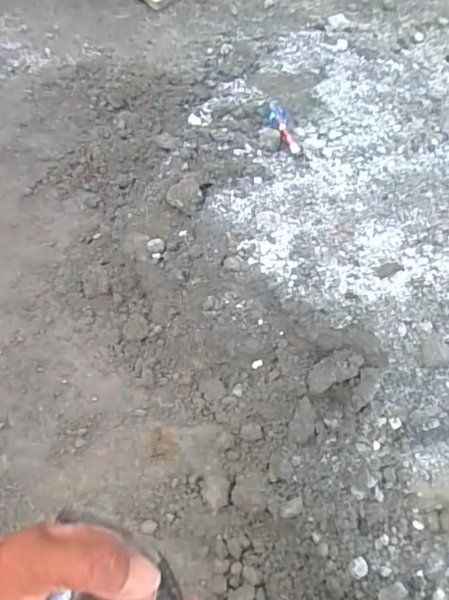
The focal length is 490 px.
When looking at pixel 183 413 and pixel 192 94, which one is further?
pixel 192 94

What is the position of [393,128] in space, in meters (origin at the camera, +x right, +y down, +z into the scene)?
(0.511, -0.516, 1.547)

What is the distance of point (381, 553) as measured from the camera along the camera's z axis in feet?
3.08

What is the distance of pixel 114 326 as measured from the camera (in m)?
1.38

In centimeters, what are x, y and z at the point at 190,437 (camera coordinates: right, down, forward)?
(-8.6, 34.2, 120.7)

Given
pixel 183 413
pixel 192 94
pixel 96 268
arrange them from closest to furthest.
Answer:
pixel 183 413, pixel 96 268, pixel 192 94

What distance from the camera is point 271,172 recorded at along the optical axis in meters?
1.36

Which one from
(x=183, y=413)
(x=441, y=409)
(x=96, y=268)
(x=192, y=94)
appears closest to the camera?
(x=441, y=409)

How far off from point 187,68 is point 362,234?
1.31 metres

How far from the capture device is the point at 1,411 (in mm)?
1241

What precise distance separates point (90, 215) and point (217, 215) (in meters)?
0.59

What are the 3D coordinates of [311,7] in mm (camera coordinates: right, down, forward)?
(417, -1403, 2497)

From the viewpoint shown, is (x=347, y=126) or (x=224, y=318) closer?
(x=224, y=318)

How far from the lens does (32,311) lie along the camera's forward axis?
4.674ft

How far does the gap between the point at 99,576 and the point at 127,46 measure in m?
2.37

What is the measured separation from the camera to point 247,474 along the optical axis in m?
1.11

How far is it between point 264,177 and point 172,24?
146.3 cm

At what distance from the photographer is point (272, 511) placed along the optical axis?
3.330ft

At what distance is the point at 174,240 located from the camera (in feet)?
4.36

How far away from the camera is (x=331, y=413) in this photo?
1.10 metres

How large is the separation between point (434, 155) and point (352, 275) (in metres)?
0.64

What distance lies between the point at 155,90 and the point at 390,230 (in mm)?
1165

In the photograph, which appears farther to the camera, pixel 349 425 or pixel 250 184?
pixel 250 184
